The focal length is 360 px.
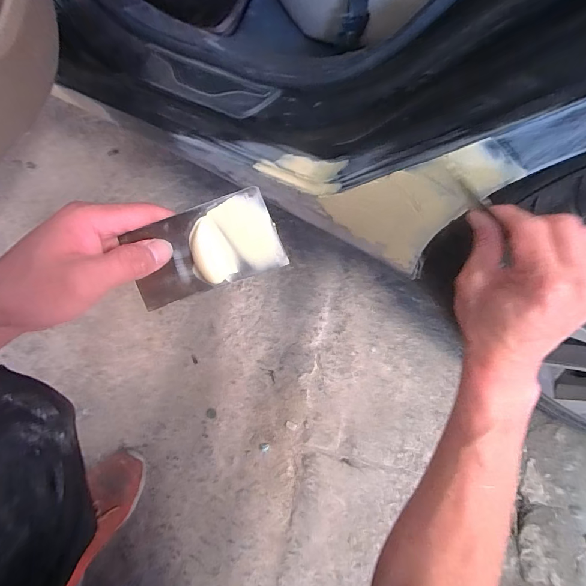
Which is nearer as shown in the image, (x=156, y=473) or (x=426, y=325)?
(x=156, y=473)

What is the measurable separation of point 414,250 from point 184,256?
1.058 ft

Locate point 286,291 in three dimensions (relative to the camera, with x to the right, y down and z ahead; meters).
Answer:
(-0.014, -0.003, 0.795)

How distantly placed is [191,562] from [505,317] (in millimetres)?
641

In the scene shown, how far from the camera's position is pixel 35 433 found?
0.948 ft

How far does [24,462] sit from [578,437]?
0.869 m

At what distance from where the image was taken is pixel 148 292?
301mm

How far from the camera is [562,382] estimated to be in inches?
22.77

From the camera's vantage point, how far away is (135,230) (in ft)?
0.879

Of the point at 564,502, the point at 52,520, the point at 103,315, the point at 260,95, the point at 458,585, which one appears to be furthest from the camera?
the point at 103,315

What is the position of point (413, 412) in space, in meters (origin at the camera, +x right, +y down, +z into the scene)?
(0.230, 0.229, 0.682)

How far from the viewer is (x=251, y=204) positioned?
26.6 centimetres

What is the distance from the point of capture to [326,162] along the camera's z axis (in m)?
0.516

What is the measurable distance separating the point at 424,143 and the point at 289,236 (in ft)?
1.676

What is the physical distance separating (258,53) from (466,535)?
0.663 meters

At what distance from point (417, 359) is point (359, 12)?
586mm

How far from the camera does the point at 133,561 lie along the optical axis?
1.985 ft

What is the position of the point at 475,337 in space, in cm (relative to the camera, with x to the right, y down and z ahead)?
(14.8, 3.6, 28.9)

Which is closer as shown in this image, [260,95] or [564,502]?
[260,95]

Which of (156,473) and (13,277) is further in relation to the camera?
(156,473)

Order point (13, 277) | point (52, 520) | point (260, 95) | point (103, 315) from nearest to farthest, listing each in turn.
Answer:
point (13, 277) → point (52, 520) → point (260, 95) → point (103, 315)

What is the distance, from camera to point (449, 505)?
0.904ft

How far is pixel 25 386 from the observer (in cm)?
31.6
